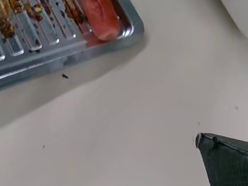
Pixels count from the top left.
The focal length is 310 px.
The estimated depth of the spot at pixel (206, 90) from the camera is twenty-four centimetres.
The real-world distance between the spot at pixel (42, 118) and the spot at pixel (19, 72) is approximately four centimetres.
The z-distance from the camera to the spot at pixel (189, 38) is twenty-six centimetres.
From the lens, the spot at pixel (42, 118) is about twenty-one centimetres away.
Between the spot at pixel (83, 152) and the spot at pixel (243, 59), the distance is fifteen centimetres.
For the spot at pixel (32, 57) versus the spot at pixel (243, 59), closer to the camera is the spot at pixel (32, 57).
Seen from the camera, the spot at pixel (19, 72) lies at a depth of twenty centimetres.
